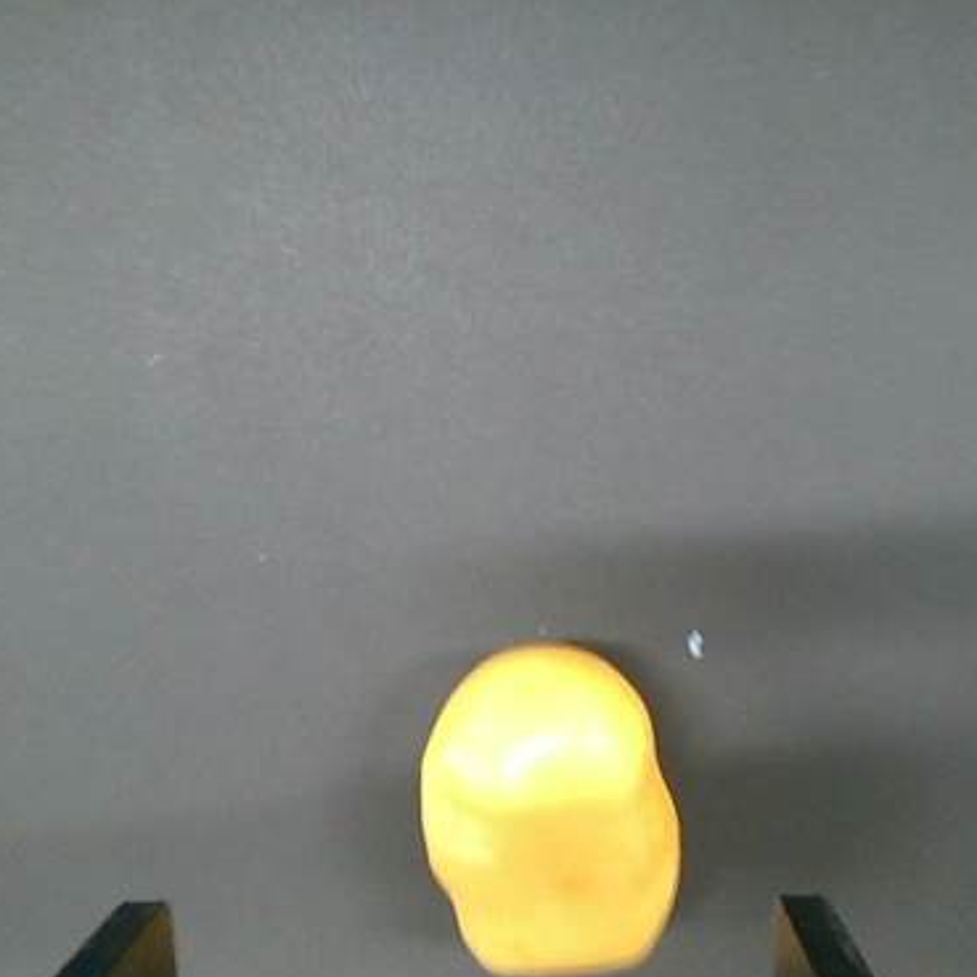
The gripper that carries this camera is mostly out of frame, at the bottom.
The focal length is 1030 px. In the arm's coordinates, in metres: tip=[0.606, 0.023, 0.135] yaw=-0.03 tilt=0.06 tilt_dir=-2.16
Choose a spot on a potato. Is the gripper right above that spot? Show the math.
Potato: at (546, 811)
Where the gripper would land: (503, 832)
Offset right in the picture ≈ 0.009 m
Offset up in the picture ≈ 0.004 m
Picture right, in the arm's axes = (cos(yaw), sin(yaw)) = (cos(-0.03), sin(-0.03)) = (1.000, -0.030)
Picture up, in the arm's axes = (-sin(yaw), cos(yaw)) = (0.030, 1.000)
Move = offset right × picture right + offset up × picture up = 0.009 × (1.000, -0.030) + 0.004 × (0.030, 1.000) = (0.009, 0.004) m
Target = tip + move = (0.606, 0.023) + (0.009, 0.004) = (0.615, 0.027) m
Distance to move = √(0.009² + 0.004²) = 0.010 m
Lined up (within 0.02 m)? 0.010 < 0.02, so yes
